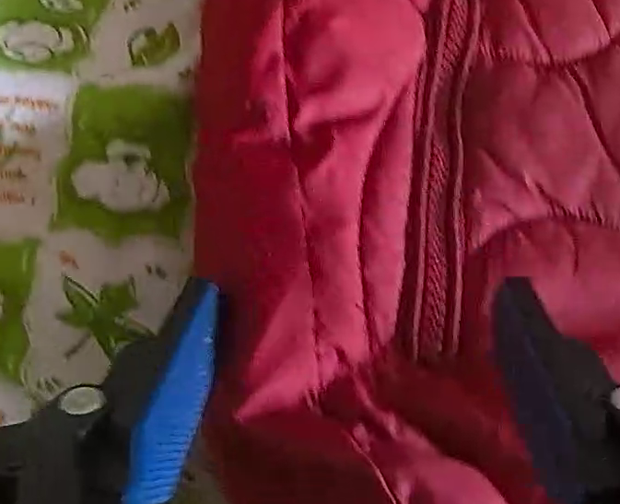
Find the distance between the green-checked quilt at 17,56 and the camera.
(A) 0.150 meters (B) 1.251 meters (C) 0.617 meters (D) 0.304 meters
A
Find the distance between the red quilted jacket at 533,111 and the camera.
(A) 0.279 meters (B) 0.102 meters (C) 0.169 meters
C
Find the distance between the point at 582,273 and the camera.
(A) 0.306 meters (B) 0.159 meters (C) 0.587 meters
B
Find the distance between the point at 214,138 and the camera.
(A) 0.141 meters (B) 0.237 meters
A
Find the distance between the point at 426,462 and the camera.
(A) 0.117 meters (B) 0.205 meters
A
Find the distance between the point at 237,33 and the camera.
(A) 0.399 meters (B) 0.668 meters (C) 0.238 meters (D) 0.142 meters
D
